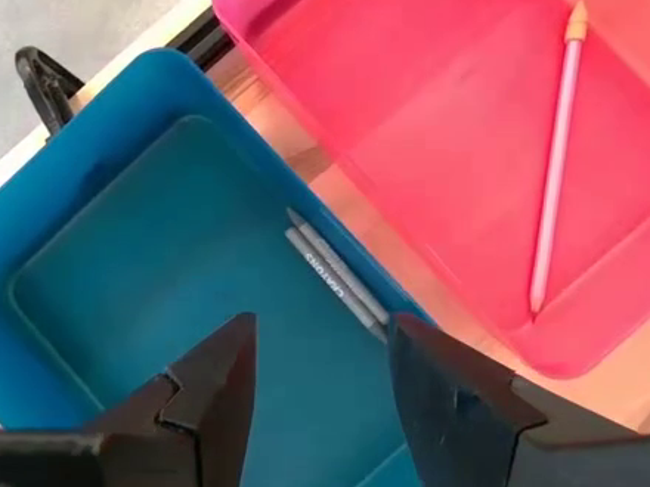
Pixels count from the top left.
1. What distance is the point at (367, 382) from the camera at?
28 cm
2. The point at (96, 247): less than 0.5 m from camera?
Yes
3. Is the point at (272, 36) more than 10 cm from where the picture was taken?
Yes
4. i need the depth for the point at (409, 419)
9 cm
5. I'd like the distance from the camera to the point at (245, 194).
29 cm
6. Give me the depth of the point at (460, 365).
8 cm
